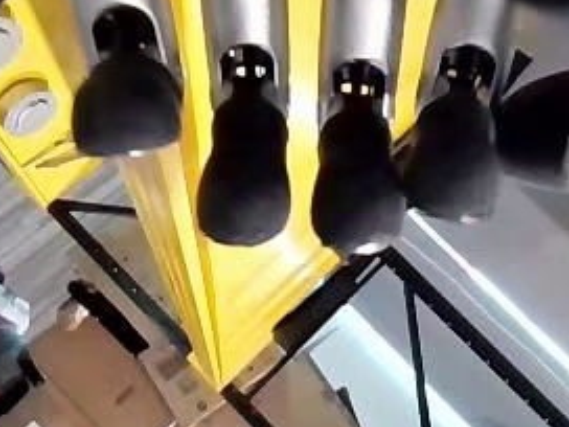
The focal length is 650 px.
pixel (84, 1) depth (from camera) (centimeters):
11.0
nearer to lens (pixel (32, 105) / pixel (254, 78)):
pixel (254, 78)
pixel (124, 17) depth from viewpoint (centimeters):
11.4
